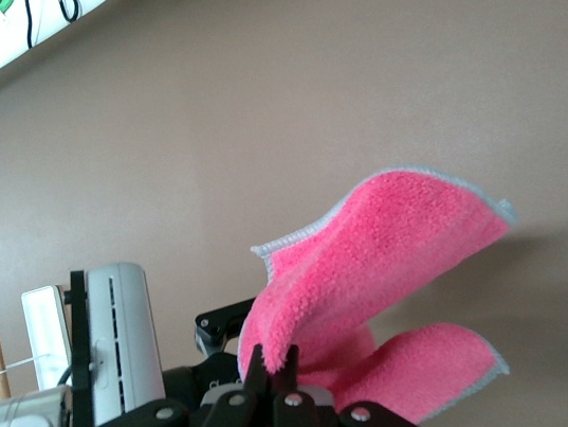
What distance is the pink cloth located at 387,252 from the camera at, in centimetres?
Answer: 17.1 centimeters.
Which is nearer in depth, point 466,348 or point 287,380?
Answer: Point 287,380.
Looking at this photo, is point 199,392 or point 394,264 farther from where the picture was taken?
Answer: Point 199,392.
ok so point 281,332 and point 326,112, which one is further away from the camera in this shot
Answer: Point 326,112.
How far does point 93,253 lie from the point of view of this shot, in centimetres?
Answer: 69.2 centimeters.
